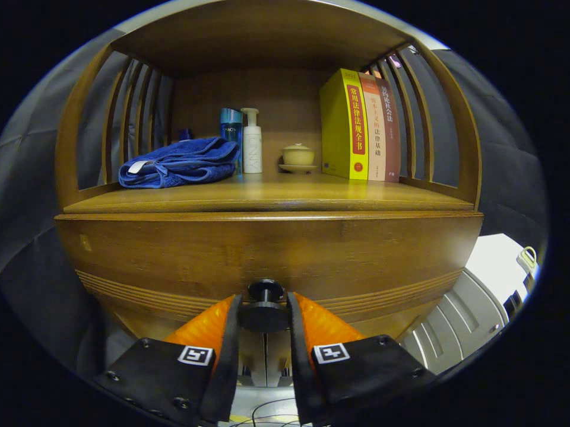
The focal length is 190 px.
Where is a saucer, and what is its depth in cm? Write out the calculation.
Location: (295, 168)
Edges: (281, 168), (314, 169)
Apparent span = sqrt((314 - 281)**2 + (169 - 168)**2) = 33 px
Physical span ~ 7.4 cm
Depth = focal length * physical span / apparent span = 190 * 7.4 / 33 = 42.6 cm
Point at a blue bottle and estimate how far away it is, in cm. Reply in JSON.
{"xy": [231, 117], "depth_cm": 38.7}
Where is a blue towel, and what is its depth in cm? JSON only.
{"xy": [195, 161], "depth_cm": 23.8}
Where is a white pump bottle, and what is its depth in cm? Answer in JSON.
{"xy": [252, 132], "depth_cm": 41.9}
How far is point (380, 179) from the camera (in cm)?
32.5
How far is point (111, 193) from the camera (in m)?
0.24
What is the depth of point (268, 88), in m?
0.43
